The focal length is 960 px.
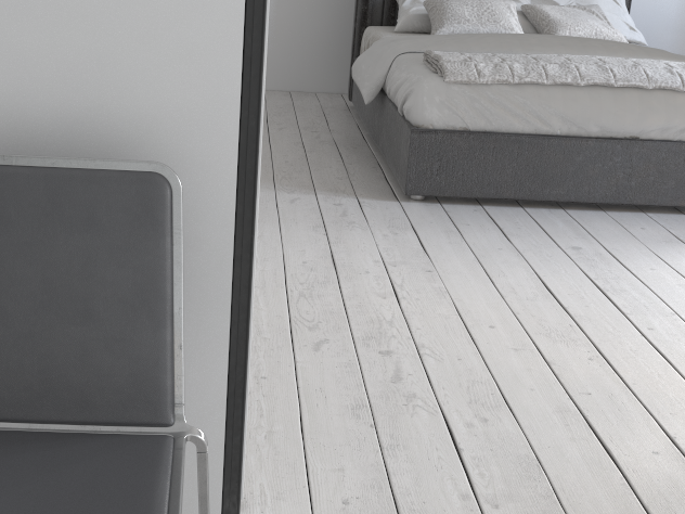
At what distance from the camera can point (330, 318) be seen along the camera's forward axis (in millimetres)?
2855

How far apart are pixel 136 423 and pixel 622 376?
1.68 m

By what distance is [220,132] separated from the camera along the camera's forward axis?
1400 millimetres

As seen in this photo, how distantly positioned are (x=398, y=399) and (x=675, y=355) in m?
0.90

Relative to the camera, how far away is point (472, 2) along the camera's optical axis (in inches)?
206

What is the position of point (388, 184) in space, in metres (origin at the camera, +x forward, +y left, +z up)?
(4.32, -0.20, 0.32)

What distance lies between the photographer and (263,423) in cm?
225

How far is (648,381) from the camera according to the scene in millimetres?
2647

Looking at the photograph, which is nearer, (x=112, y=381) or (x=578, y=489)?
(x=112, y=381)

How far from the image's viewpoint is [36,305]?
4.24ft

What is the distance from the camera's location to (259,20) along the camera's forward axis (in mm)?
1563

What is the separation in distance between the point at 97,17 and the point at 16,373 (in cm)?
51

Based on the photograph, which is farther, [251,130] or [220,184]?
[251,130]

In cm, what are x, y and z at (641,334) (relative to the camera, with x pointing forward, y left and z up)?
(294, -88, -22)

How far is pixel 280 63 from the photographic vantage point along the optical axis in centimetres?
631

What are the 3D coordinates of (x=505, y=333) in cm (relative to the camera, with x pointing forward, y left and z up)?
(286, -47, -22)

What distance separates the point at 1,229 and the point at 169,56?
1.11 feet

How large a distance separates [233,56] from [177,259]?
0.30 m

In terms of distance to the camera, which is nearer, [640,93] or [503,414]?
[503,414]

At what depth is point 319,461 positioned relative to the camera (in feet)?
6.96

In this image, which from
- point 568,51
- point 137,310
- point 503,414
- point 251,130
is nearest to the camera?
point 137,310

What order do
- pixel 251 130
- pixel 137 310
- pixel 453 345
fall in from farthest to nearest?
pixel 453 345 > pixel 251 130 > pixel 137 310

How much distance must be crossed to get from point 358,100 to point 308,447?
3715mm
